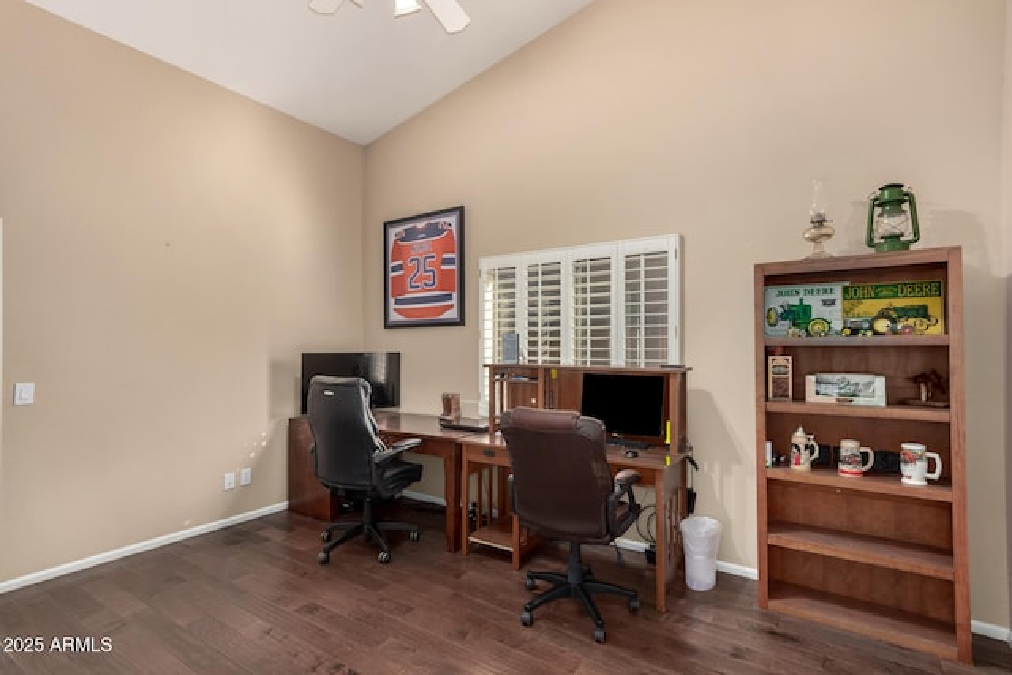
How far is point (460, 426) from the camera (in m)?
3.611
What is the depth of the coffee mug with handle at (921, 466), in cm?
230.9
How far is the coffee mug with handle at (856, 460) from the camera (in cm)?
244.3
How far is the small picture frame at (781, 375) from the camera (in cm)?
265.8
